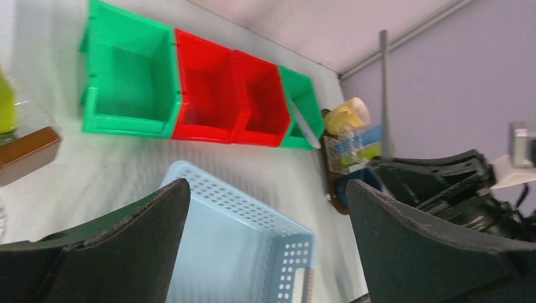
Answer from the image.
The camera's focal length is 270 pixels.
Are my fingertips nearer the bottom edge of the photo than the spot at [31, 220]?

No

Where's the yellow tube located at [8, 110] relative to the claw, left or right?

Left

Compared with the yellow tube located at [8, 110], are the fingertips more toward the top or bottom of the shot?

Bottom

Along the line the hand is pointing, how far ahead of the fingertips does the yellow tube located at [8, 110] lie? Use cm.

10 cm

